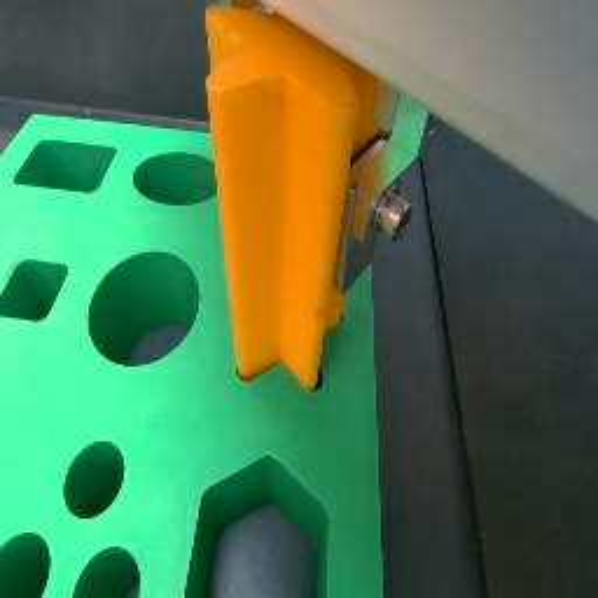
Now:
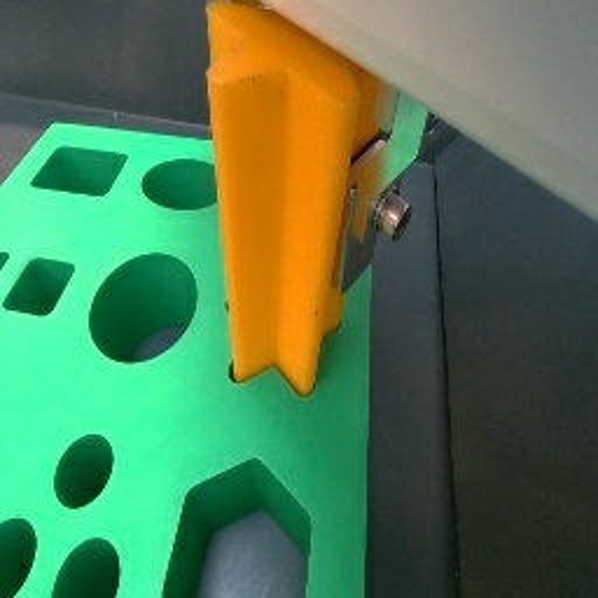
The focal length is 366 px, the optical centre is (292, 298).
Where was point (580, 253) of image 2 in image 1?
[573, 233]
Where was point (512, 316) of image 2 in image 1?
[512, 296]
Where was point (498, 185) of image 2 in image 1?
[487, 171]
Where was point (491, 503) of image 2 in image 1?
[506, 475]
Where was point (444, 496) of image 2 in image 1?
[458, 473]
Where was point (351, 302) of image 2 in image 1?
[366, 295]
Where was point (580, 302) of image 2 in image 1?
[577, 279]
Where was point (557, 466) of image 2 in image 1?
[567, 434]
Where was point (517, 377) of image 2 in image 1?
[521, 354]
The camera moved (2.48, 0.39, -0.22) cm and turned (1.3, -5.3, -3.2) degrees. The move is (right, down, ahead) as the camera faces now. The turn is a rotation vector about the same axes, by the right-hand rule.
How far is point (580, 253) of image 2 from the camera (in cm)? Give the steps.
In image 1: (573, 233)
Lens distortion: small, but non-square pixels can throw off triangulation
Depth by eye ≈ 18.4 cm
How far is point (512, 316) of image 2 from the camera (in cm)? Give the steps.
In image 1: (512, 296)
Lens distortion: small
Corrected for the turn = (512, 296) rotated by (-1.3, 5.3, 3.2) degrees = (561, 319)
Disparity in x = 561 − 512 = 49 px
Pixels from centre = 561 − 292 = 269 px
Depth = (focal length × move right − pixels from centre × move ahead) / disparity = (366 × 2.48 − 269 × (-0.22)) / 49 = (907.68 − (-59.18)) / 49 = 966.86 / 49 = 19.7 cm
